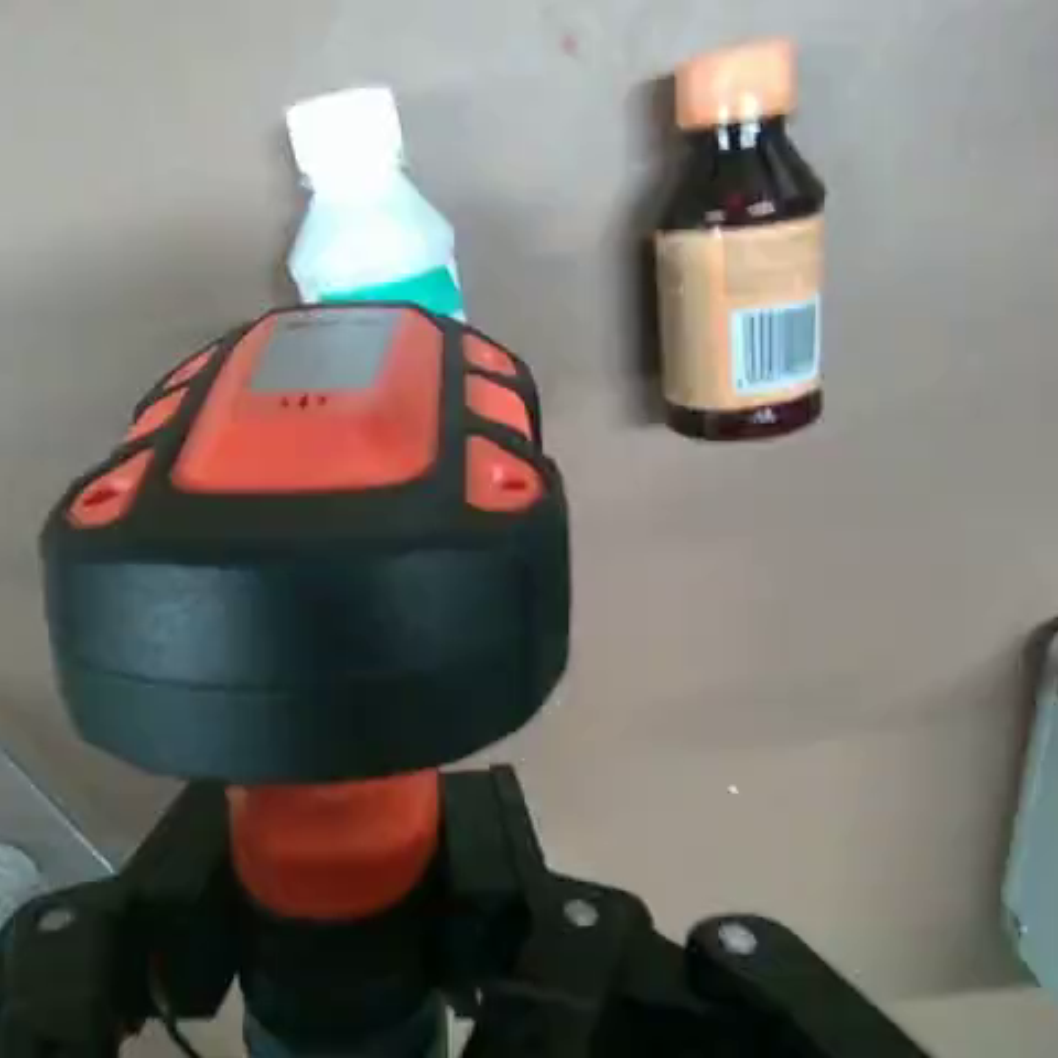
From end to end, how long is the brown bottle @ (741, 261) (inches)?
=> 3.9 in
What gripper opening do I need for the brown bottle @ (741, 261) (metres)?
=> 0.044 m
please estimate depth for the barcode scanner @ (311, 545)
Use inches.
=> 3.0 in
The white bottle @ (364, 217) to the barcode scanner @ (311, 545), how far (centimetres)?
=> 16.4 cm
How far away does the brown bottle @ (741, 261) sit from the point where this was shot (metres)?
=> 0.219 m
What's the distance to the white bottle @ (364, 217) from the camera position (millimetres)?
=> 219 mm
